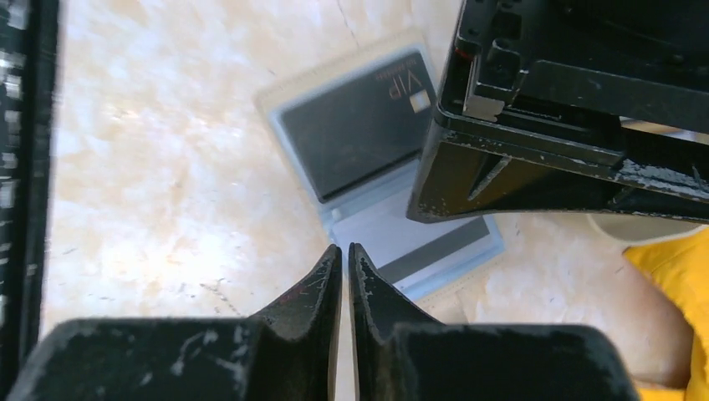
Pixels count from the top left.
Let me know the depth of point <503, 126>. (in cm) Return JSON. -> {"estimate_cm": 9.3}
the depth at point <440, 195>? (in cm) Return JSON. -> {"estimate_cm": 14.8}
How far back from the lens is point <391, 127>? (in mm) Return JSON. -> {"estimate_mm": 208}
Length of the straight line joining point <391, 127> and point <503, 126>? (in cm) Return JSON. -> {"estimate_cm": 11.9}
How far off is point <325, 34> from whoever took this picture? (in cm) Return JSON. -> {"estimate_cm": 20.7}
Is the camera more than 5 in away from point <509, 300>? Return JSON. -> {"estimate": true}
